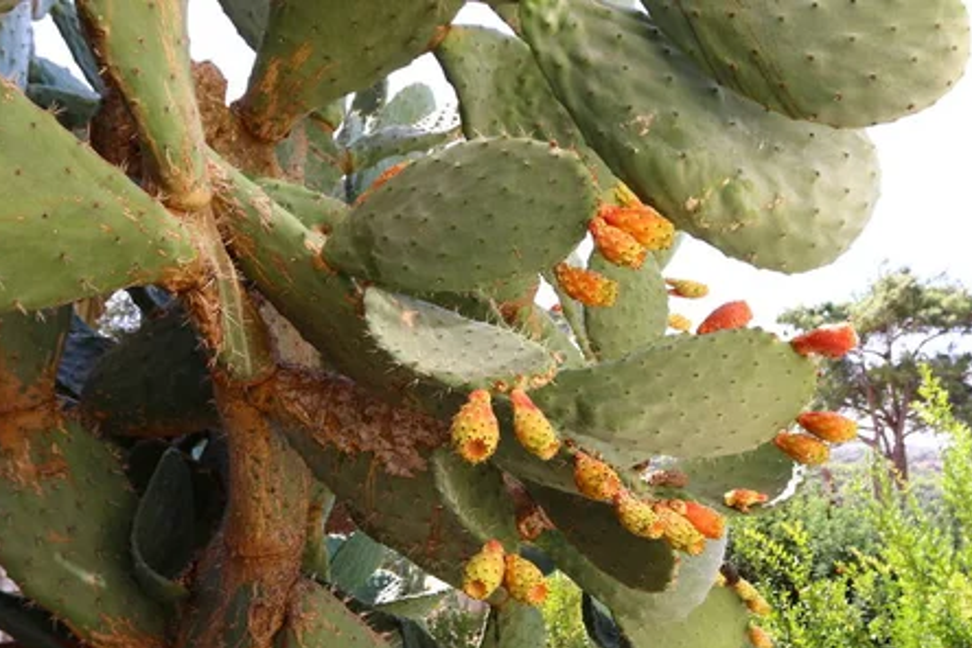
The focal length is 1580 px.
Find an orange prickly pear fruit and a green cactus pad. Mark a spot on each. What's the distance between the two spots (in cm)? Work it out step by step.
Orange prickly pear fruit: at (640, 224), depth ≈ 156.3 cm
Green cactus pad: at (14, 202), depth ≈ 144.2 cm
Gap in the image plane ≈ 58.2 cm
Depth gap = 156.3 - 144.2 = 12.1 cm
Distance = √(gap in the image plane² + depth gap²) = √(58.2² + 12.1²) = 59.4 cm
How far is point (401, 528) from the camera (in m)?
1.733
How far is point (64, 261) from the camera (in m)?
1.488
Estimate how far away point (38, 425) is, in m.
1.945
